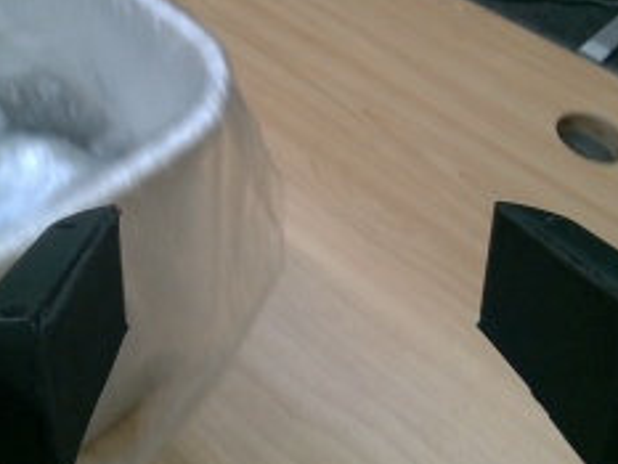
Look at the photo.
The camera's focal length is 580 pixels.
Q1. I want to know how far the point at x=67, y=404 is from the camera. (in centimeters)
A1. 7.0 cm.

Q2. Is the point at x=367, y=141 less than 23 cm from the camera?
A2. Nope.

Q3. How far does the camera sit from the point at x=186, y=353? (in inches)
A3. 10.4 in.

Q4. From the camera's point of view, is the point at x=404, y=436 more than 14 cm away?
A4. Yep.

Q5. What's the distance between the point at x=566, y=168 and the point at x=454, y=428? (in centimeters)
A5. 20.0 cm.

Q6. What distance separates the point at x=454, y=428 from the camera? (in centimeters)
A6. 27.1 cm.

